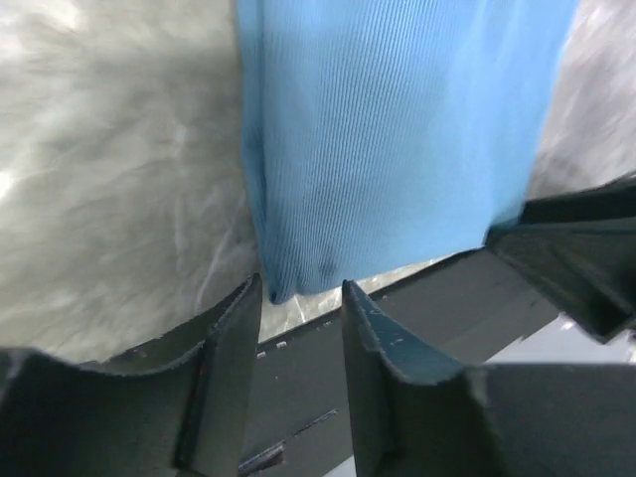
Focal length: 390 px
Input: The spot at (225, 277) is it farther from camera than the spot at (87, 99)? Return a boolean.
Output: True
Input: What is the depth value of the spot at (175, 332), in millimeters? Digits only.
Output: 91
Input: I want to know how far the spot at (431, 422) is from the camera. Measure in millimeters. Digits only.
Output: 44
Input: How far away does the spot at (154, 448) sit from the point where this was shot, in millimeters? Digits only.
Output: 60
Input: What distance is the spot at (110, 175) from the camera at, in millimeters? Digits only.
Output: 121
